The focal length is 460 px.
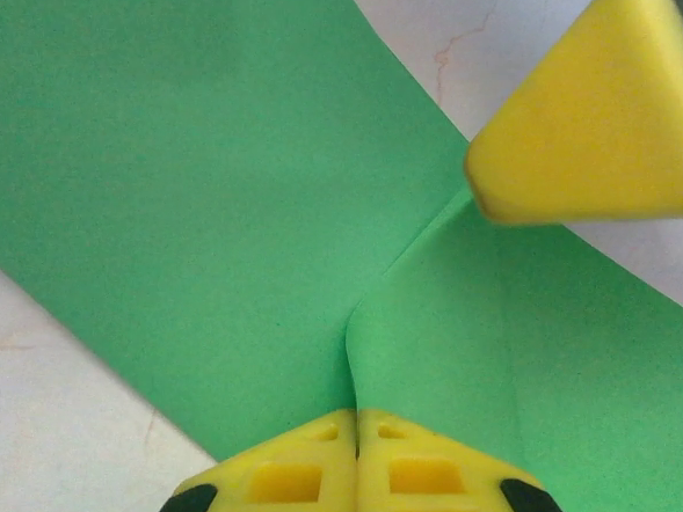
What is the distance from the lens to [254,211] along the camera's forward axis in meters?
0.096

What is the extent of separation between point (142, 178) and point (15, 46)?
32 millimetres

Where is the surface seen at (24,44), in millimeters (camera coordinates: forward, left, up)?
(86, 59, 39)

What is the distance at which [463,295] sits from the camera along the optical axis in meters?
0.110

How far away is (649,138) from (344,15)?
0.269 ft

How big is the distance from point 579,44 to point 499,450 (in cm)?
8.7

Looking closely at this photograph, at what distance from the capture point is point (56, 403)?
7.7cm

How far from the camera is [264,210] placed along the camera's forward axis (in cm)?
9.7

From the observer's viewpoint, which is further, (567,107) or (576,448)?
(576,448)

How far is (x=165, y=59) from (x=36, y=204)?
3.9 centimetres

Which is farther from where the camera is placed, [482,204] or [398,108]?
[398,108]

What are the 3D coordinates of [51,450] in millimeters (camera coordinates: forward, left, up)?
(75, 48, -32)

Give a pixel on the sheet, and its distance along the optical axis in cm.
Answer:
(212, 218), 9.3 cm

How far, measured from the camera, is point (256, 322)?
9.2 centimetres

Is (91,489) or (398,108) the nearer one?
(91,489)

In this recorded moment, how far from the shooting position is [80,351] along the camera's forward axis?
0.260ft

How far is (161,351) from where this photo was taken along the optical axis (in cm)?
8.4

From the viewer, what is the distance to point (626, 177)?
0.208ft
